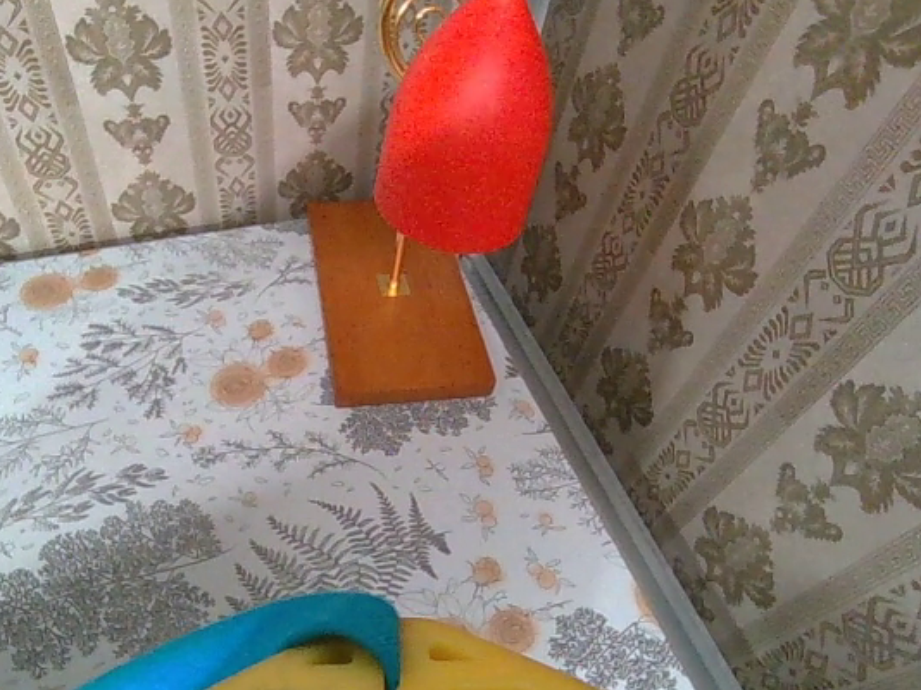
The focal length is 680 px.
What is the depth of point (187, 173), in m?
0.553
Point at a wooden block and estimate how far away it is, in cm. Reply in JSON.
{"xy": [397, 304], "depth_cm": 53.6}
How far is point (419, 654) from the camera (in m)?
0.080
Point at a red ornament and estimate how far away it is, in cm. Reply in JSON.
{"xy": [463, 116], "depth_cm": 29.3}
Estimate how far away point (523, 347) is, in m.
0.546
